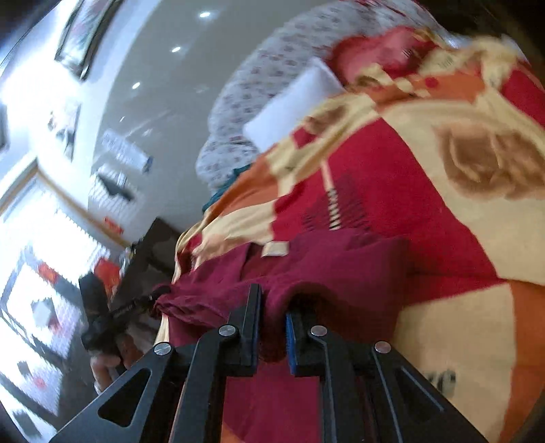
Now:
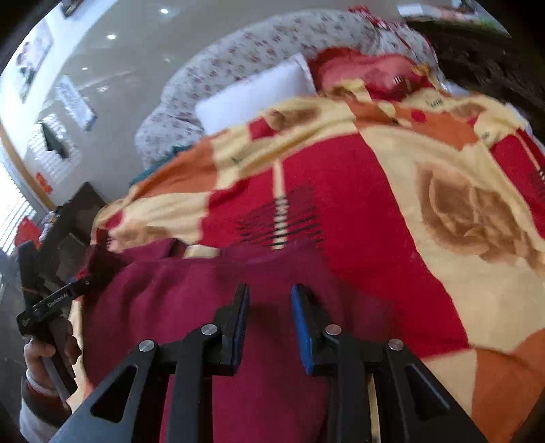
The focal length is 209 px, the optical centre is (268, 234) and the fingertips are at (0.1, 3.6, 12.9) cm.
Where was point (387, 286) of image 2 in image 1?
[421, 240]
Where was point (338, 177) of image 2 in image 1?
[371, 160]
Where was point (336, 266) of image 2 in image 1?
[381, 234]
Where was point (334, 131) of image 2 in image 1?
[362, 121]
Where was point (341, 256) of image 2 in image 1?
[383, 224]
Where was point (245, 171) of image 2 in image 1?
[299, 175]
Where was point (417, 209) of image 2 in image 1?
[441, 169]
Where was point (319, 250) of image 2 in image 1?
[365, 223]
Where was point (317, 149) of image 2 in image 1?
[352, 140]
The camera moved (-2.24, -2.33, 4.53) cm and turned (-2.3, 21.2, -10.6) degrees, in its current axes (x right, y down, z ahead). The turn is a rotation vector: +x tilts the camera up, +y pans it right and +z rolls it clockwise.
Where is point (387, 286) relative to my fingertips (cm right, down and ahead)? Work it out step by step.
Match in image 1: (421, 240)
Lens distortion: too large to triangulate
Depth by eye ≈ 13.5 cm
Right of the camera ≈ 8.9 cm
Down from the camera ≈ 3.9 cm
From the fingertips = (right, down, depth) - fingertips = (8.9, 3.9, 13.5) - (0.1, 3.6, 12.9) = (8.8, 0.3, 0.6) cm
Between the fingers? no
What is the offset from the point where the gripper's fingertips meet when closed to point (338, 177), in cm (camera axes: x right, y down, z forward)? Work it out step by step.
Match in image 1: (371, 160)
Lens distortion: too large to triangulate
Depth by eye ≈ 21.2 cm
Right of the camera ≈ 7.6 cm
Down from the camera ≈ -6.2 cm
From the fingertips = (right, down, depth) - fingertips = (7.6, -6.2, 21.2) - (0.1, 3.6, 12.9) = (7.5, -9.8, 8.3) cm
Between the fingers? no
